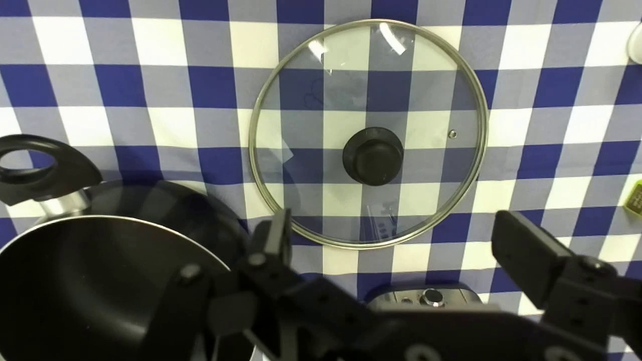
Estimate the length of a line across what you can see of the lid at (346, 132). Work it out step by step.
Physical size ≈ 24.6 cm
Endpoints: (250, 128), (485, 139)
Apparent size = sqrt((485 - 250)^2 + (139 - 128)^2) = 235 px
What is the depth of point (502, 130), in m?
0.391
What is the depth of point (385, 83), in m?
0.365
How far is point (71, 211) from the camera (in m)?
0.294
